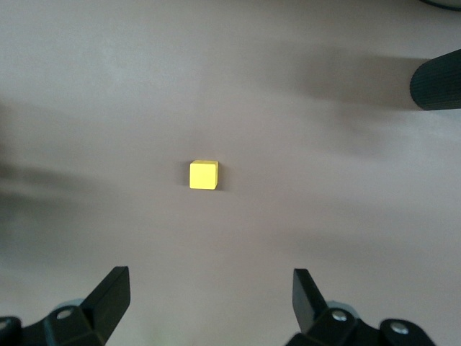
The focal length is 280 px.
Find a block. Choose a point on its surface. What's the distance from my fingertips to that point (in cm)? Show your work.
Where the fingertips would meet: pixel (213, 275), depth ≈ 16.4 cm
Block: pixel (204, 171), depth ≈ 53.5 cm
Ahead = object depth - fingertip depth = 53.5 - 16.4 = 37.1 cm
Right of the fingertips ≈ -4.3 cm
Down from the fingertips ≈ -6.5 cm
Straight-line distance = sqrt(ahead^2 + right^2 + down^2) = sqrt(37.1^2 + (-4.3)^2 + (-6.5)^2) = 37.9 cm
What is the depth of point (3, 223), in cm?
63.1
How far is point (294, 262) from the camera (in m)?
0.616
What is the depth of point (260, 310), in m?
0.643
